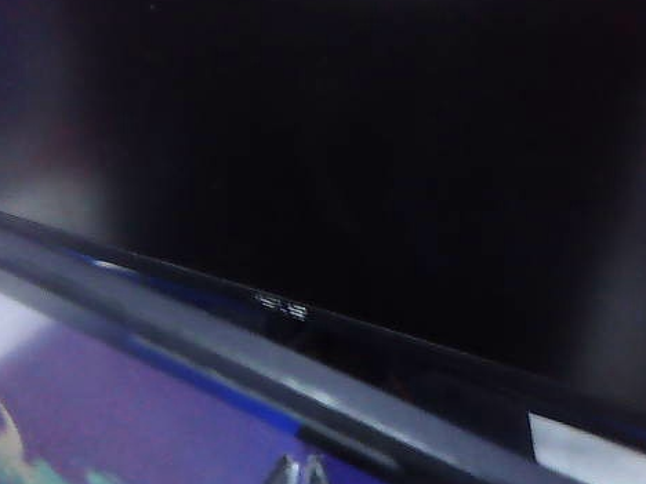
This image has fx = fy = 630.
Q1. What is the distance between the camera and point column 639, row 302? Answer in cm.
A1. ~21.9 cm

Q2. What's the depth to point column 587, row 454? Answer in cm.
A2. ~40.1 cm

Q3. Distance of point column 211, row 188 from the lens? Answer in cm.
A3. ~28.0 cm

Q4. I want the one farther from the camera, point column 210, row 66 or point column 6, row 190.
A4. point column 6, row 190

